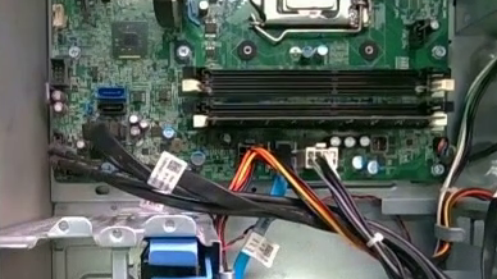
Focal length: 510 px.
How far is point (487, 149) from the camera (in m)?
0.320
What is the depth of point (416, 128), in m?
0.312
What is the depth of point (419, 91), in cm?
30.4
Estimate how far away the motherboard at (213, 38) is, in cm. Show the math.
True size ≈ 24.3 cm
Edge pixels: (51, 38), (447, 38)
Size in the image = 447 - 51 = 396 px
Distance = focal length × true size / size in the image = 510 × 24.3 / 396 = 31.3 cm
